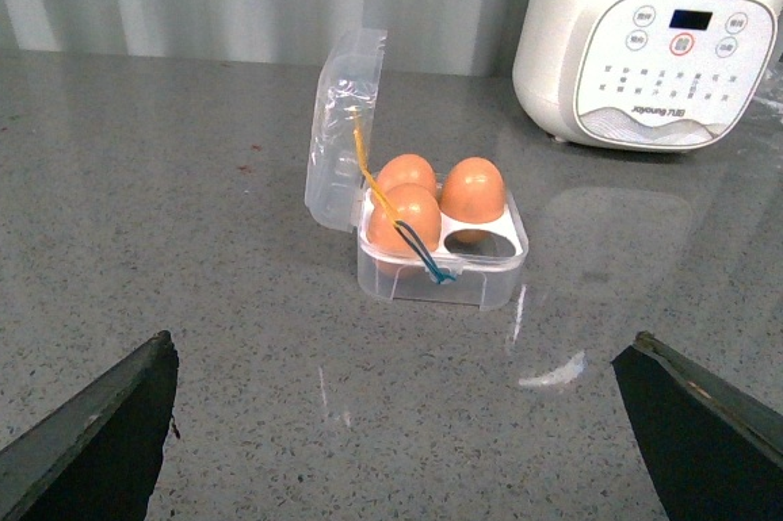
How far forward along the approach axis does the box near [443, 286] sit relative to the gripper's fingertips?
7 in
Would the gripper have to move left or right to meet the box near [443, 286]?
right
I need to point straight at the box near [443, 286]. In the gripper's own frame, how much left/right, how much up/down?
right by 2 in; down by 4 in
